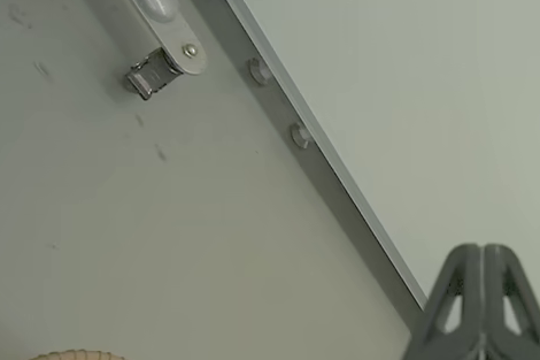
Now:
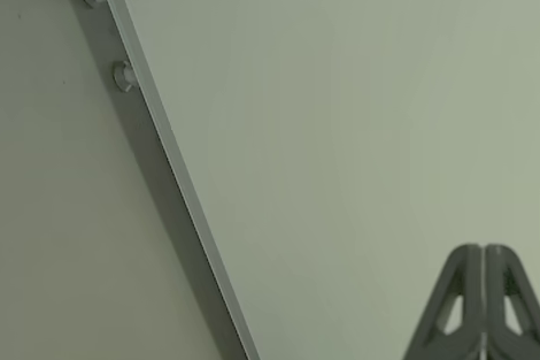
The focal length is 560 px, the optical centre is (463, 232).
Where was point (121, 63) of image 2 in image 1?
[296, 125]
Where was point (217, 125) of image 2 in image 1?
[383, 154]
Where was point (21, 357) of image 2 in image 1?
out of view
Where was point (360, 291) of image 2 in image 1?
out of view
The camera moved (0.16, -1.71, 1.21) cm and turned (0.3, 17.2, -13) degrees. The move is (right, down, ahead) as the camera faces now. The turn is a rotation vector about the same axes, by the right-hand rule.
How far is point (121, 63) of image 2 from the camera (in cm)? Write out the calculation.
Same point in image 1: (296, 125)
Lens distortion: too large to triangulate
Depth by eye: about 69.6 cm
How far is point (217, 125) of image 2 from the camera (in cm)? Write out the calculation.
Same point in image 1: (383, 154)
Lens distortion: small
With the camera's turn undone = (383, 154) rotated by (-0.3, -17.2, 13) degrees = (222, 113)
Disparity in y = 113 - 125 = -12 px
Pixels from centre = 113 - 232 = -119 px
Depth = (focal length * move down - pixels from centre * move ahead) / disparity = (560 * (-1.71) - (-119) * 1.21) / (-12) = (-957.6 - (-143.99)) / (-12) = -813.61 / (-12) = 67.8 cm
